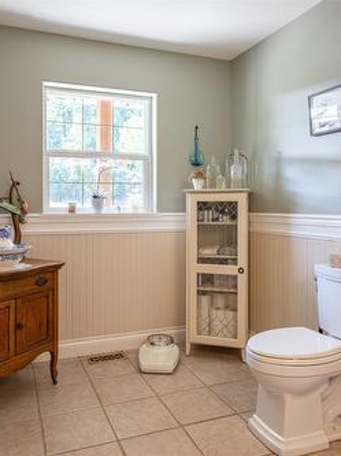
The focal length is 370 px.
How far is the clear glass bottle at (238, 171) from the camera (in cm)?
291.8
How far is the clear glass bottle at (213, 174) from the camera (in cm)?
304.1
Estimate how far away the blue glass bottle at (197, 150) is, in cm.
298.8
